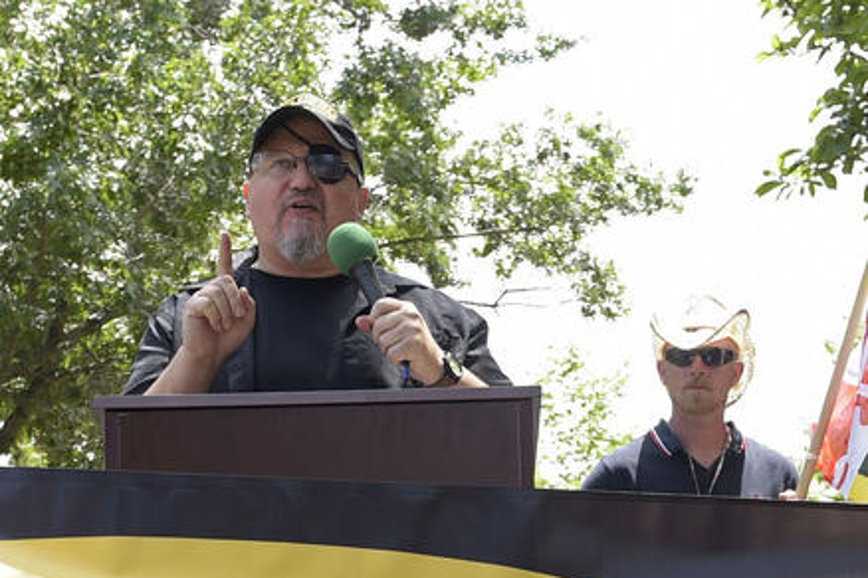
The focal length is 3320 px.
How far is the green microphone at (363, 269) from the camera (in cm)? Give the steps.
Opposite edges: (329, 233), (410, 374)
Physical size across the view ≈ 33.3 cm
Size in the image = √((410 − 329)² + (374 − 233)²) = 163 px
Distance = focal length × physical size / size in the image = 3320 × 33.3 / 163 = 678.3 cm
